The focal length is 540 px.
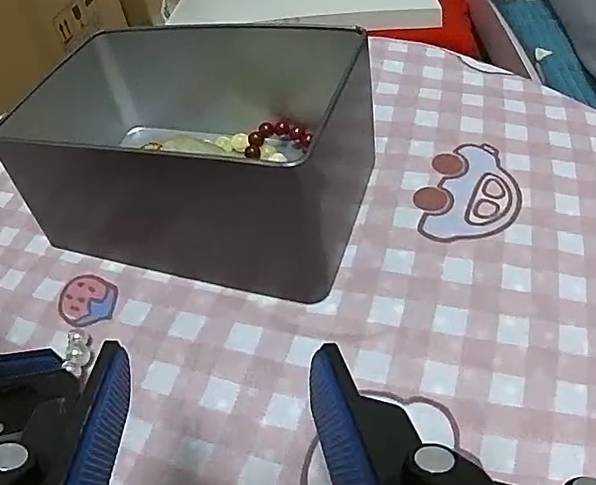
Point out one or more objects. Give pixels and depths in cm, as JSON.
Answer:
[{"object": "dark rectangular metal tin", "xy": [219, 213], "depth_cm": 18.2}]

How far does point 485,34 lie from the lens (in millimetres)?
1115

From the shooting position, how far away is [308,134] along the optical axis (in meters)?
0.262

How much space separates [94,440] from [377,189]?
7.19 inches

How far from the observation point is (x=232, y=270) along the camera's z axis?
0.674 ft

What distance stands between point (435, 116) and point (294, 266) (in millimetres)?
134

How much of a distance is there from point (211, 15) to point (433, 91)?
1.021 meters

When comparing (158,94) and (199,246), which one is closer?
(199,246)

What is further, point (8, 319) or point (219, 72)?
point (219, 72)

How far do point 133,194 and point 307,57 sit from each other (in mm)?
100

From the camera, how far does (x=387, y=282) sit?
208mm

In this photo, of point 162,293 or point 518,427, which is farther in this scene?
point 162,293

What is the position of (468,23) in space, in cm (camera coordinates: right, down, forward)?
(41.6, -50.5, 115.8)

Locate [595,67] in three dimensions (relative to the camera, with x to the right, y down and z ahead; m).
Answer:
(0.474, -0.261, 0.721)

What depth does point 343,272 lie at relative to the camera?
21.4 cm

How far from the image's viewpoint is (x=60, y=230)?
0.754 ft

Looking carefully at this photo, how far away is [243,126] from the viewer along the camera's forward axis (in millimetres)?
274

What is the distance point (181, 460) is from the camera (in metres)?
0.166
